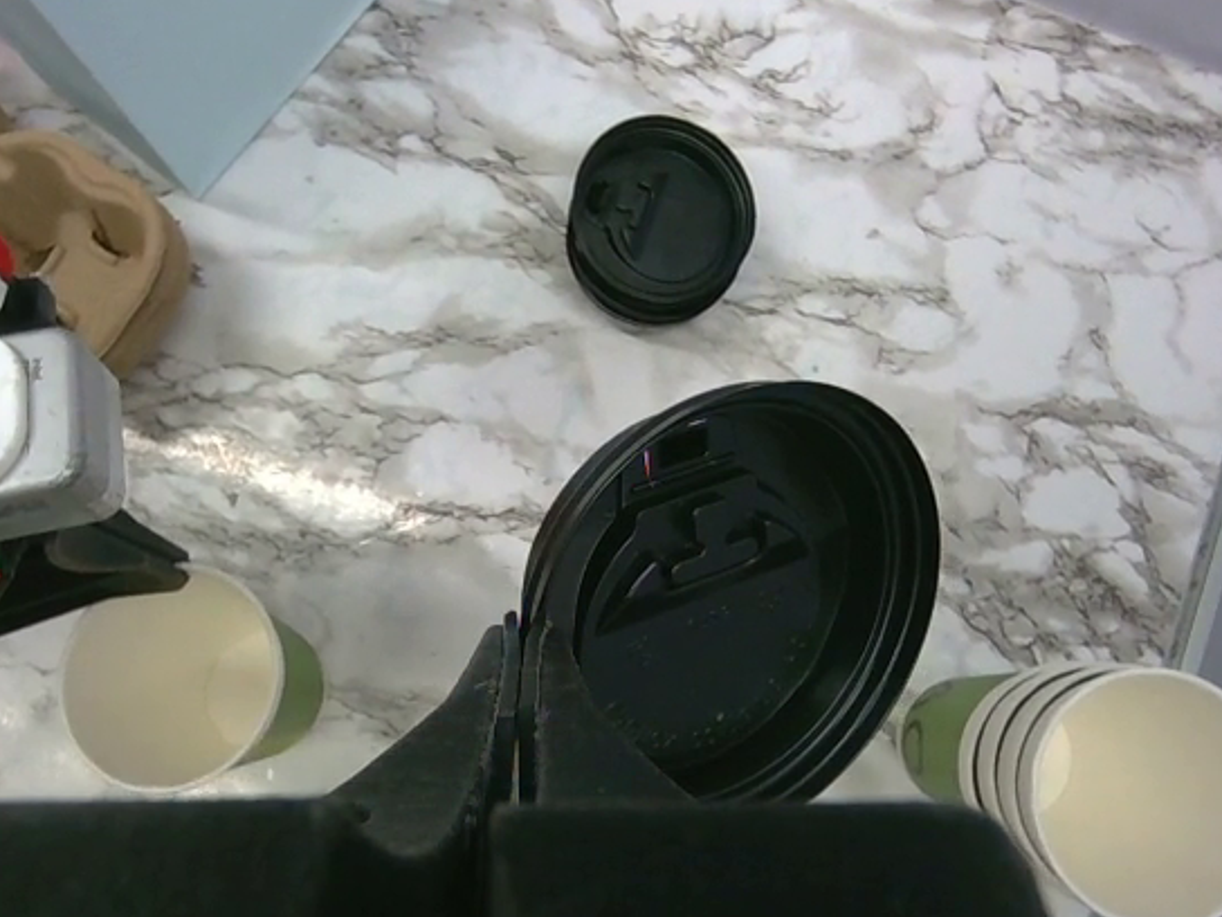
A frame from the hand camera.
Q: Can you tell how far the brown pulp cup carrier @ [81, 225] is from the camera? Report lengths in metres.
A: 0.444 m.
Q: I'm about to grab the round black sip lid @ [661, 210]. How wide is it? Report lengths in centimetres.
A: 9.1 cm.
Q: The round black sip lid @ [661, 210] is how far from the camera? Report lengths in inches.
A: 17.2 in.
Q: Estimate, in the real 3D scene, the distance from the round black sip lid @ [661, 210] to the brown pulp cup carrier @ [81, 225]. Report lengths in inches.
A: 11.6 in.
